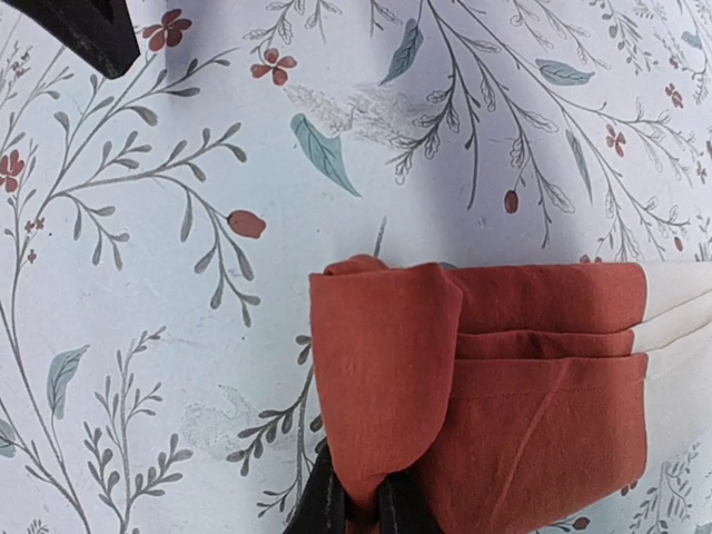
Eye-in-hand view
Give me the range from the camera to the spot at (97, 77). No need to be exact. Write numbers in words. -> ten centimetres
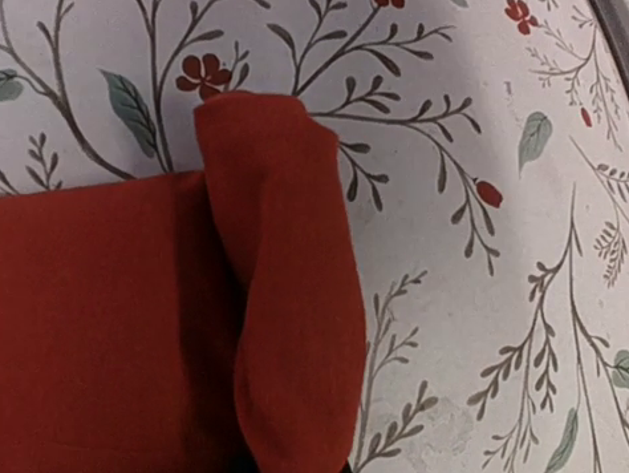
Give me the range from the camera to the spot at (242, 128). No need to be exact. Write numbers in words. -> seven centimetres
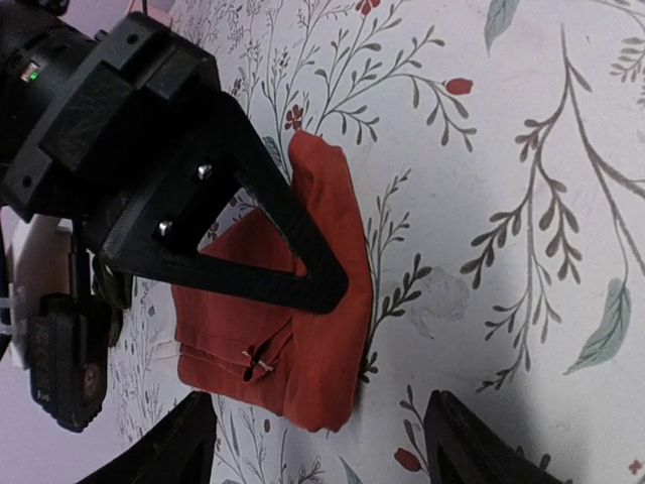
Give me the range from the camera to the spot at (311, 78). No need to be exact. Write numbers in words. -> seventeen centimetres
